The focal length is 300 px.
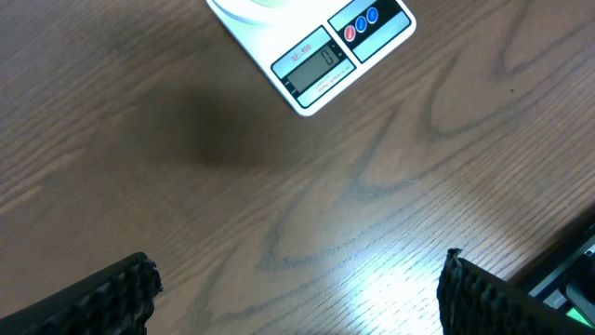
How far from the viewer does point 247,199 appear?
30.6 centimetres

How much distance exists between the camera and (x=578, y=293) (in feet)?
0.860

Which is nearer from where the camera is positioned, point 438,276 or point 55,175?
point 438,276

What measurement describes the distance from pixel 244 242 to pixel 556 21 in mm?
392

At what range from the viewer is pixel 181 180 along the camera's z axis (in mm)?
310

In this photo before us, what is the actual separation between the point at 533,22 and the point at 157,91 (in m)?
0.399

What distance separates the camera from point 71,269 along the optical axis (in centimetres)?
30.6

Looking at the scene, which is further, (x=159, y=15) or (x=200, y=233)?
(x=159, y=15)

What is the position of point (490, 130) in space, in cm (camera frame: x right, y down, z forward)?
(19.2, -3.7, 30.2)

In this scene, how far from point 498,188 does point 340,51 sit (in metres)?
0.207

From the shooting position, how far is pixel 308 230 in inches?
11.83

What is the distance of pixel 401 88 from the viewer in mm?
309

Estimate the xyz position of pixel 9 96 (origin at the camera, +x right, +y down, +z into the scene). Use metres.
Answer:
(-0.317, -0.078, 0.326)

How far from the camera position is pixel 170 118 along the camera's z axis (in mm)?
316

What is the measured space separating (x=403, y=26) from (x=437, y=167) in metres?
0.145

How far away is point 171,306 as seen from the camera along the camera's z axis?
29.9cm

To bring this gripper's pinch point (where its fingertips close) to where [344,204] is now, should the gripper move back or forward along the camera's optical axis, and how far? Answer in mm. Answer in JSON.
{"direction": "forward", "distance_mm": 206}

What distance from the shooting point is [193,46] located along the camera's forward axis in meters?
0.323

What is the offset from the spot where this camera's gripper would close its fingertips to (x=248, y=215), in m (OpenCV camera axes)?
(-0.051, 0.014, 0.209)

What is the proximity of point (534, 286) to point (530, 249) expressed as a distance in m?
0.036

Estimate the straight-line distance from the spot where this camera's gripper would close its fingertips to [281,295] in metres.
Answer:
0.221

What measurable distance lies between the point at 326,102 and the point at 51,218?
12.25 inches

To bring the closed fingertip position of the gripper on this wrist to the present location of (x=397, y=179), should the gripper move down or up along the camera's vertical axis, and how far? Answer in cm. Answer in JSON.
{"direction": "up", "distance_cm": 2.2}

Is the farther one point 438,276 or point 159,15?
point 159,15

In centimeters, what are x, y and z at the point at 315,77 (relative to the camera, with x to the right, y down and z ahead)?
(1.5, -8.8, 29.6)
